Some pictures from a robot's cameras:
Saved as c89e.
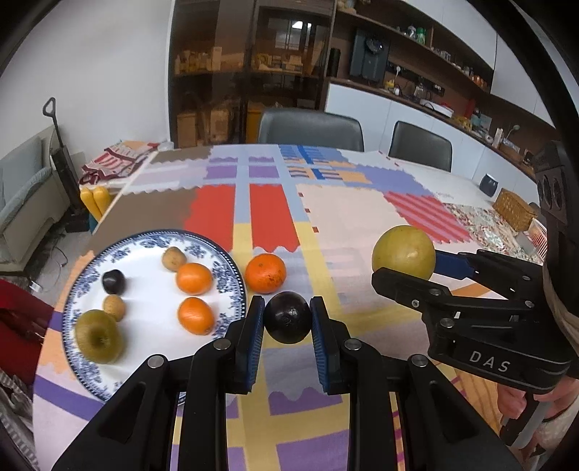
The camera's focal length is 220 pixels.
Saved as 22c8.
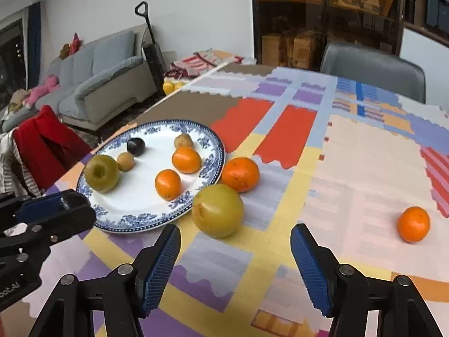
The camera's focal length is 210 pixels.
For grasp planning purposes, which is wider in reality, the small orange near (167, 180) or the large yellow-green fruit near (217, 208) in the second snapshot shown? The large yellow-green fruit
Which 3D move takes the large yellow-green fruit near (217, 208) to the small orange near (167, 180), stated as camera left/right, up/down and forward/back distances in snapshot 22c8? 58 mm to the left, then 22 mm up, then 41 mm forward
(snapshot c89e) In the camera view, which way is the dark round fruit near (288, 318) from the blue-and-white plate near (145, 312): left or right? Right
